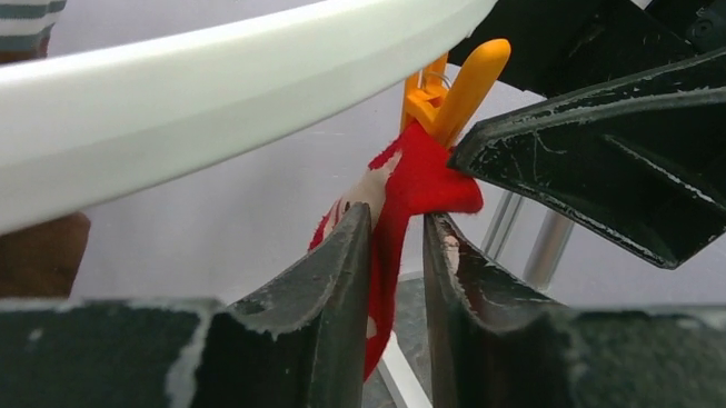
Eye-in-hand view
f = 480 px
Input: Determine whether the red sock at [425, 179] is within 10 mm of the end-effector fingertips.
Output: No
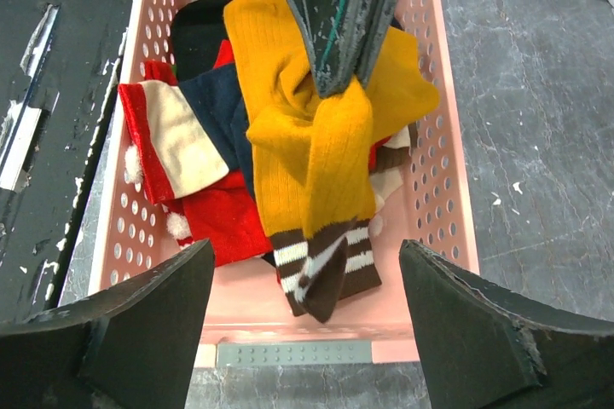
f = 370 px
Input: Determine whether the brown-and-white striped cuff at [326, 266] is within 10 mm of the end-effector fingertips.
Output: No
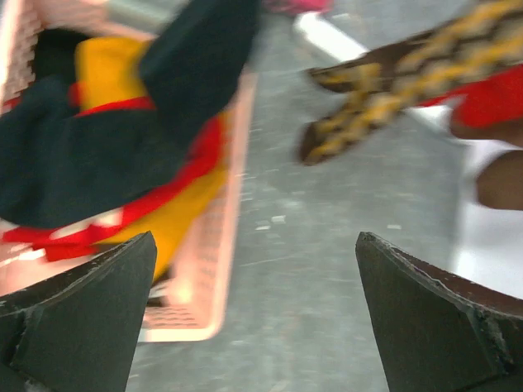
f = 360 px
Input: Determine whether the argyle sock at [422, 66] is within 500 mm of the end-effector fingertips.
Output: Yes
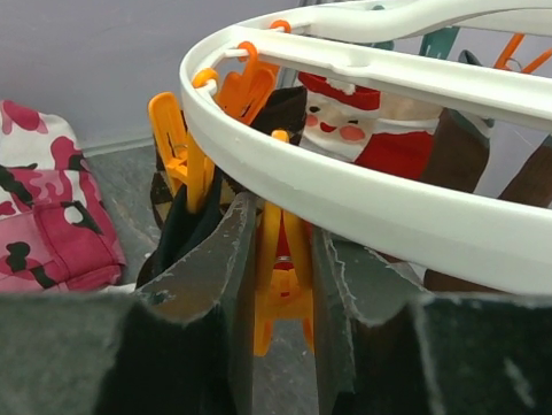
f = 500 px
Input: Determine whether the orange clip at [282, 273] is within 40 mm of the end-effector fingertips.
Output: Yes
